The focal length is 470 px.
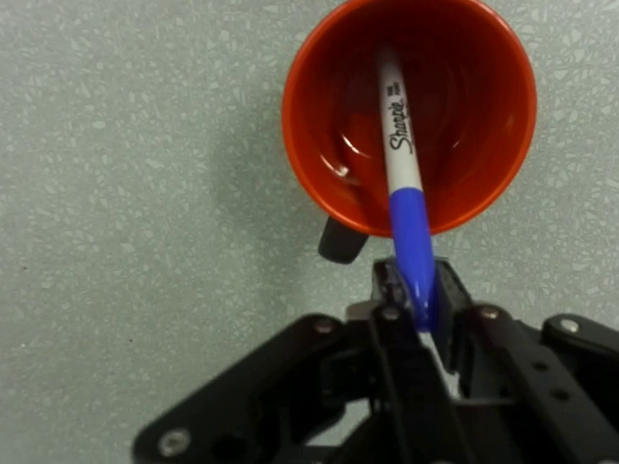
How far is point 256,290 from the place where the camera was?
11.57 inches

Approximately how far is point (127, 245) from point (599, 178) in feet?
0.891

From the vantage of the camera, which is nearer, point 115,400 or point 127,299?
point 127,299

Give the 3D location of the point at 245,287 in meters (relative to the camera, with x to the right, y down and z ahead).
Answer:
(-0.040, 0.035, 0.294)

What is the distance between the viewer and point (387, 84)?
20.2 centimetres

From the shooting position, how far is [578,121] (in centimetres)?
23.9

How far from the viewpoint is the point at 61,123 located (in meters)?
0.270

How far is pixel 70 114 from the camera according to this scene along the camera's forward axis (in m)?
0.268

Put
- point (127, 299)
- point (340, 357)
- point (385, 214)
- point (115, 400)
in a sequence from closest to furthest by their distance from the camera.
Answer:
1. point (340, 357)
2. point (385, 214)
3. point (127, 299)
4. point (115, 400)

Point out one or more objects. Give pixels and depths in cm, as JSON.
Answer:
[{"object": "mug", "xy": [479, 129], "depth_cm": 19.6}, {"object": "pen", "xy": [409, 206], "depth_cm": 17.2}]

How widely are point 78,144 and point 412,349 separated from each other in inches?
9.50

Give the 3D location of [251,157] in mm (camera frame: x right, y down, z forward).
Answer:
(-32, -42, 265)

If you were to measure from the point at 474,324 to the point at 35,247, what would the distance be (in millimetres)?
279

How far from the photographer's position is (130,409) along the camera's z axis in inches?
13.30

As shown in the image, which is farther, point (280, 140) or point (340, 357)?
point (280, 140)

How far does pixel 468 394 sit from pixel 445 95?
5.79 inches

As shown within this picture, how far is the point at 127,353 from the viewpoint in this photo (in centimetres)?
32.1

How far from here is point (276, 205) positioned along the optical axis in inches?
10.76
